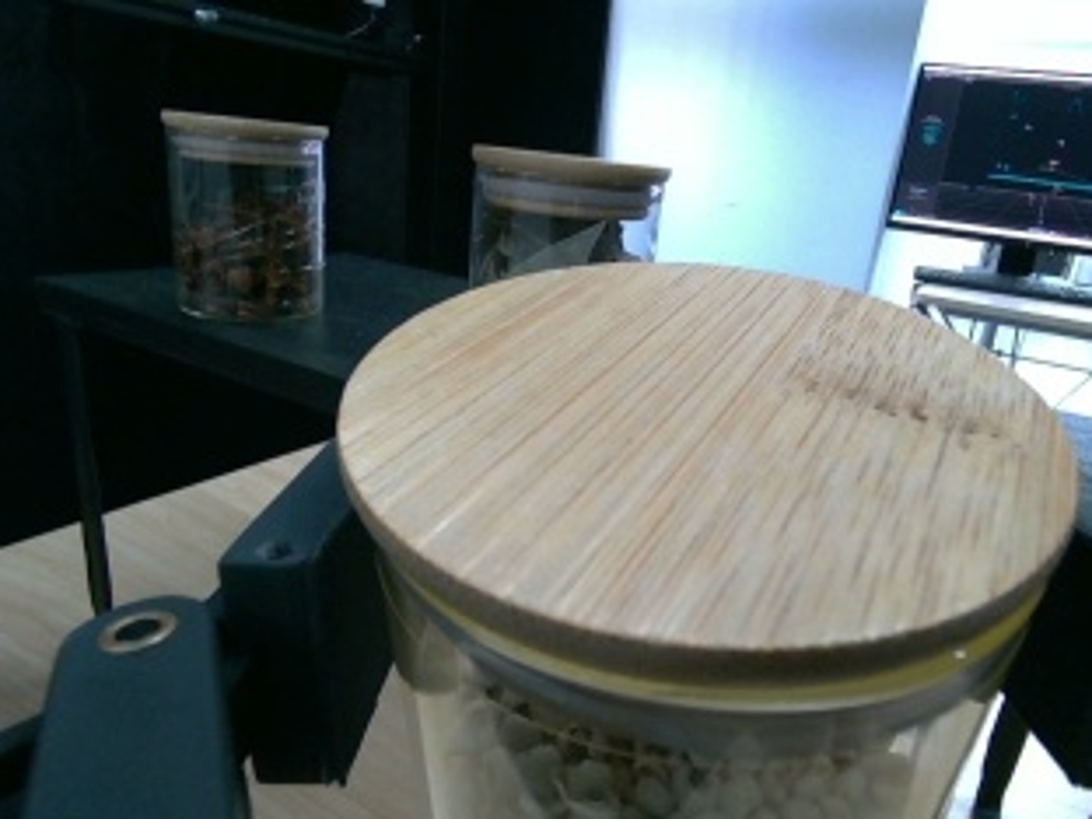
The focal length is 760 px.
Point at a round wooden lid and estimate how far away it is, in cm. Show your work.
Pixel: (708, 481)
Endpoints: (345, 460), (1075, 498)
Span in pixels = sqrt((1075 - 345)**2 + (498 - 460)**2) = 731 px
Physical span ~ 6.3 cm
Depth = focal length * physical span / span in pixels = 760 * 6.3 / 731 = 6.5 cm
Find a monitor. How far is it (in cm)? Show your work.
Pixel: (1055, 162)
Endpoints: (1059, 246), (1070, 75)
Span in pixels = sqrt((1070 - 1059)**2 + (246 - 75)**2) = 171 px
Physical span ~ 35.1 cm
Depth = focal length * physical span / span in pixels = 760 * 35.1 / 171 = 156.0 cm
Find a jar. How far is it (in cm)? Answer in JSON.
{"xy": [246, 166], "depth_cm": 32.0}
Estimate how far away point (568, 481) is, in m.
0.065
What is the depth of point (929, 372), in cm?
8.4
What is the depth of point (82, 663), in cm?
6.1
